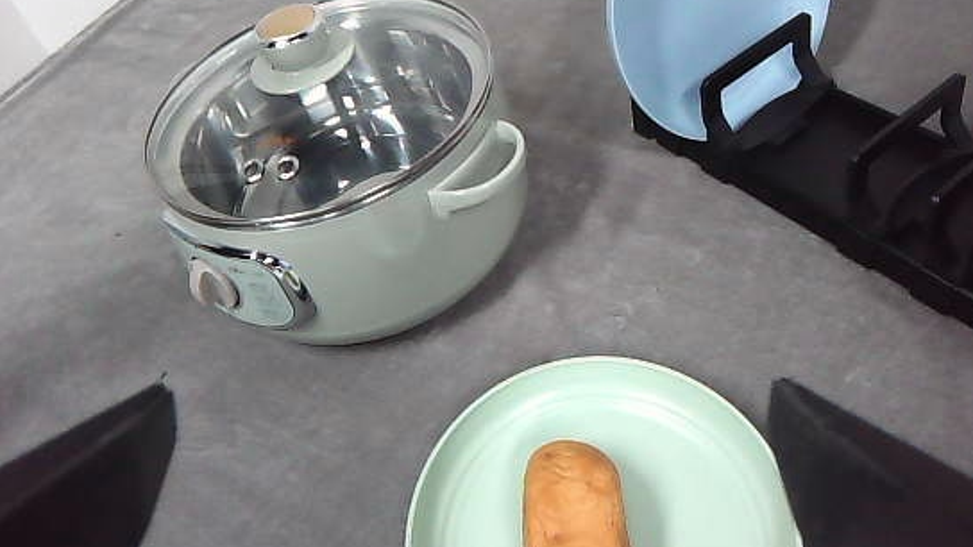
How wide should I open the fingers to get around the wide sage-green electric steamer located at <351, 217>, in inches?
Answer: Around 8.7 inches across.
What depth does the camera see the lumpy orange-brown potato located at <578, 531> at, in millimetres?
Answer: The lumpy orange-brown potato located at <578, 531> sits about 386 millimetres away.
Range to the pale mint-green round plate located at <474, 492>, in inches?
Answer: The depth is 18.0 inches.
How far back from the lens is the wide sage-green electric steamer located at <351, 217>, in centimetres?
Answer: 46.4 centimetres from the camera.
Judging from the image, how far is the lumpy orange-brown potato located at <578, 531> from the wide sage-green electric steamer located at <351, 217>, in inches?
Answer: ~8.1 inches
